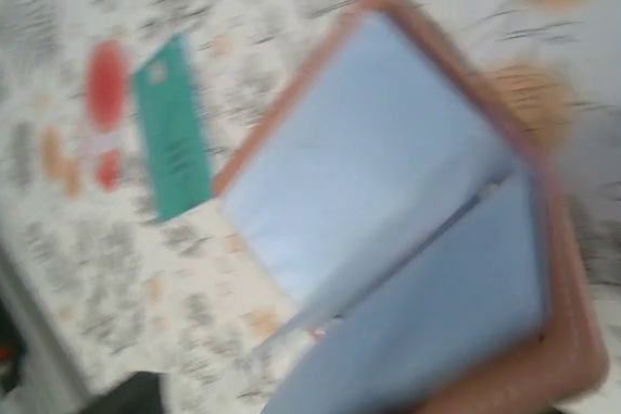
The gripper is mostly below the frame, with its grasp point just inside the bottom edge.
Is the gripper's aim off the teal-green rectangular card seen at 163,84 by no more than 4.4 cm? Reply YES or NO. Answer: NO
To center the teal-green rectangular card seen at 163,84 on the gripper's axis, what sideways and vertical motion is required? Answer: left: 8.5 cm, then up: 3.6 cm
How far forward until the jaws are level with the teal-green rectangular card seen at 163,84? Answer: 17.6 cm
